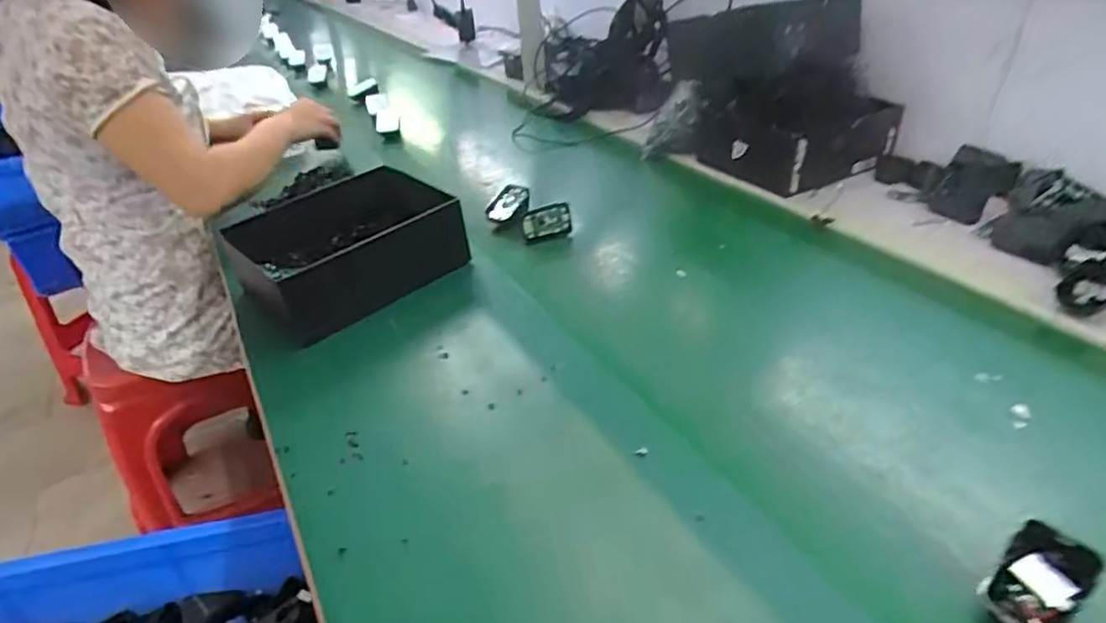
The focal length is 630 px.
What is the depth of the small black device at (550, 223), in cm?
84.4
